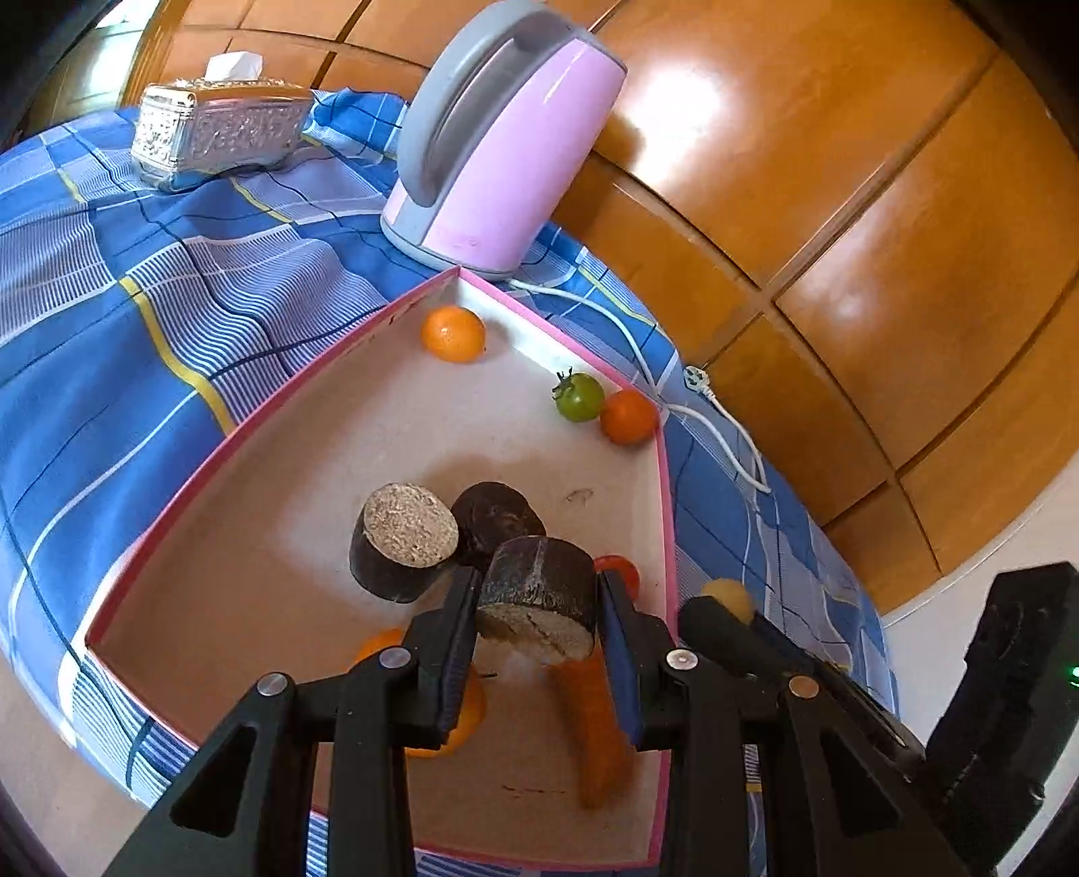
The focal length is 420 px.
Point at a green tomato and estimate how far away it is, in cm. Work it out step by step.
Pixel: (578, 394)
Endpoints: (553, 389), (601, 405)
Size in the image = √((601 − 553)² + (405 − 389)²) = 51 px
True size ≈ 3.3 cm
Distance = focal length × true size ÷ size in the image = 420 × 3.3 ÷ 51 = 27.2 cm
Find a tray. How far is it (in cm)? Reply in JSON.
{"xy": [237, 585], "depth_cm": 10.4}
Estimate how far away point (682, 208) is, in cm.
40.7
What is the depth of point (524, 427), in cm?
24.3
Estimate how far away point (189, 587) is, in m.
0.092
